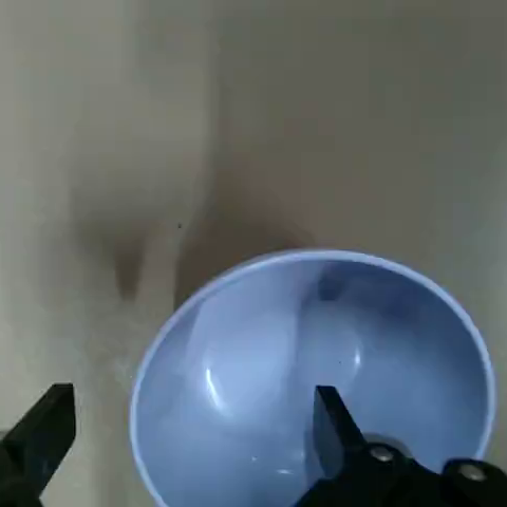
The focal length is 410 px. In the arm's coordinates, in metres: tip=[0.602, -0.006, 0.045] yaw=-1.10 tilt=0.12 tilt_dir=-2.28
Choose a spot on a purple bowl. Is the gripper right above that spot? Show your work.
Purple bowl: at (239, 337)
Spot straight below the gripper: (198, 356)
Error right in the image ≈ 0.019 m
Error up in the image ≈ 0.006 m
Image right, in the arm's axes = (cos(yaw), sin(yaw)) = (cos(-1.10), sin(-1.10)) = (0.454, -0.891)
Image up, in the arm's axes = (-sin(yaw), cos(yaw)) = (0.891, 0.454)
Move = error right × image right + error up × image up = 0.019 × (0.454, -0.891) + 0.006 × (0.891, 0.454) = (0.014, -0.014) m
Target = tip + move = (0.602, -0.006) + (0.014, -0.014) = (0.616, -0.020) m
Length of the move = √(0.014² + (-0.014)²) = 0.01980 m
Lined up (within 0.02 m)? 0.01980 < 0.02, so yes
